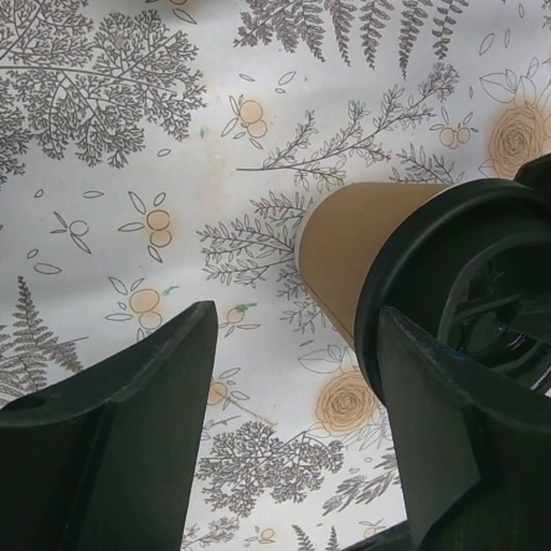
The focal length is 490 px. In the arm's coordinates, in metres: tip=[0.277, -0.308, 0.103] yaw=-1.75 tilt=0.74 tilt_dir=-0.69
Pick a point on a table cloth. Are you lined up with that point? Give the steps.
Table cloth: at (155, 122)
Going straight down, the gripper lands at: (222, 256)
Gap right in the image ≈ -0.026 m
Gap up in the image ≈ 0.059 m
Image right, in the arm's axes = (cos(yaw), sin(yaw)) = (cos(-1.75), sin(-1.75)) = (-0.178, -0.984)
Image up, in the arm's axes = (-sin(yaw), cos(yaw)) = (0.984, -0.178)
Move = gap right · image right + gap up · image up = -0.026 · (-0.178, -0.984) + 0.059 · (0.984, -0.178) = (0.063, 0.015) m
Target = tip + move = (0.277, -0.308) + (0.063, 0.015) = (0.340, -0.293) m
Length of the move = √(0.063² + 0.015²) = 0.065 m
Lined up (within 0.02 m)? 0.065 ≥ 0.02, so no
